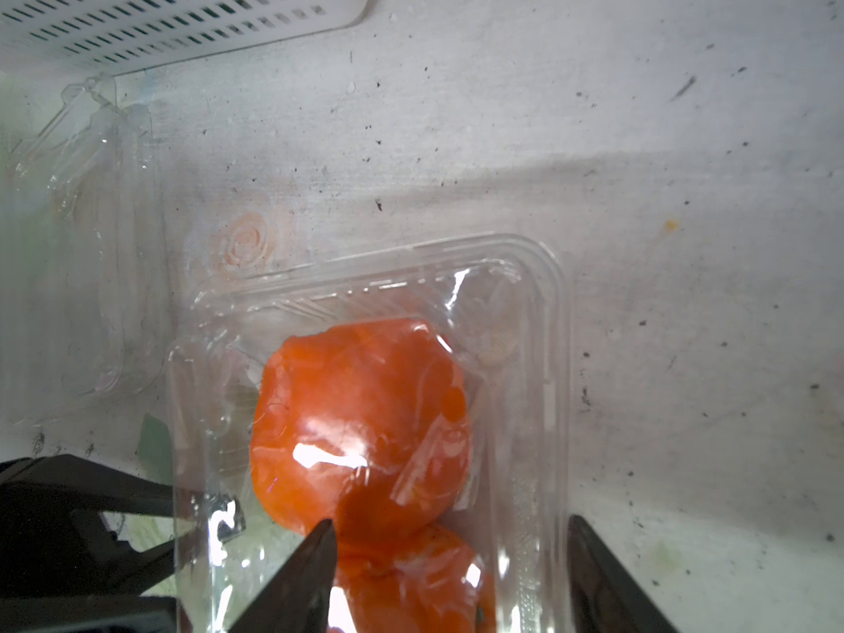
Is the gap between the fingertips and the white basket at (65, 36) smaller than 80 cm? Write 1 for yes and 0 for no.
1
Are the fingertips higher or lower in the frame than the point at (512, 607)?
higher
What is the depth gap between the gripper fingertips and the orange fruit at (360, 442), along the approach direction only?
2.4 cm
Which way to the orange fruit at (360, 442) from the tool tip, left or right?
left
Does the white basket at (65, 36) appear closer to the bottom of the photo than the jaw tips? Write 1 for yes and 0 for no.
0
